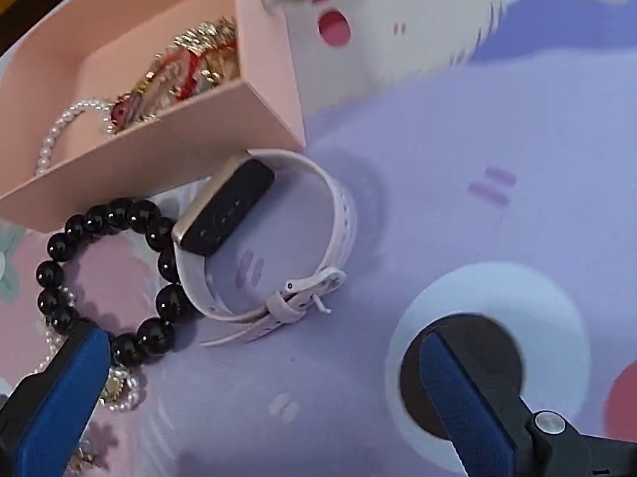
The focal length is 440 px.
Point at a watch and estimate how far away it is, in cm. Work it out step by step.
Position in the image: (223, 201)
Edges: (235, 157), (295, 321)
Span in pixels = sqrt((295 - 235)**2 + (321 - 157)**2) = 175 px
Physical span ~ 6.1 cm
Distance = focal length * physical span / span in pixels = 440 * 6.1 / 175 = 15.3 cm
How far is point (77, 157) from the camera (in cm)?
16.7
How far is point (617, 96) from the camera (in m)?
0.121
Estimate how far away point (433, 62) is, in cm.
16.1
